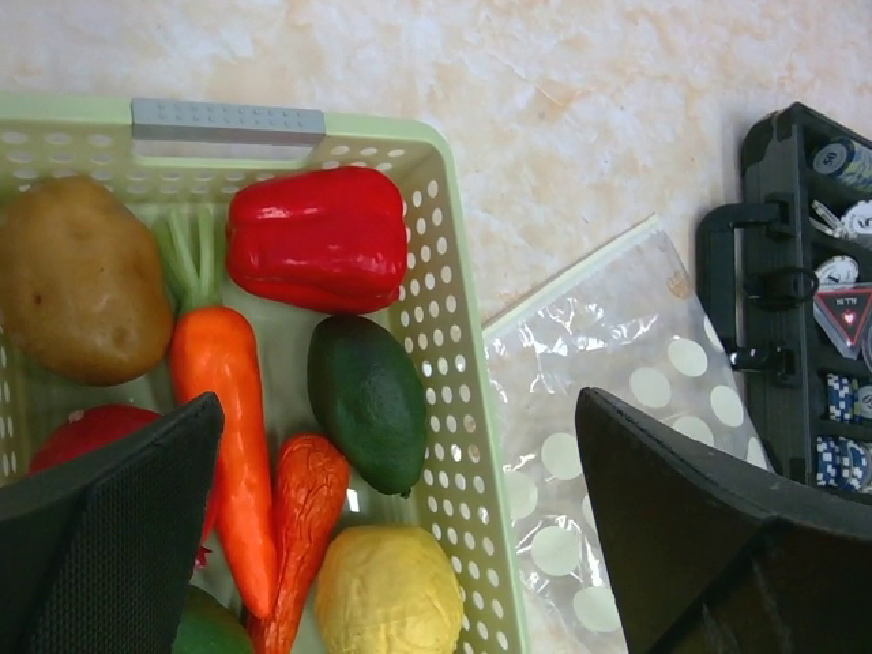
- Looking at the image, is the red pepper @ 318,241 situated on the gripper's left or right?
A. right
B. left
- B
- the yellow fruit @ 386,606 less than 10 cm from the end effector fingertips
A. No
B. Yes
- A
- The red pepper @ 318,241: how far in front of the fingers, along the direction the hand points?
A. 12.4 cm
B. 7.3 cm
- A
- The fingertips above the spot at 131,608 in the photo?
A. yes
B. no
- A
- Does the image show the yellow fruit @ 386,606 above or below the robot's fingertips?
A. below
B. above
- A
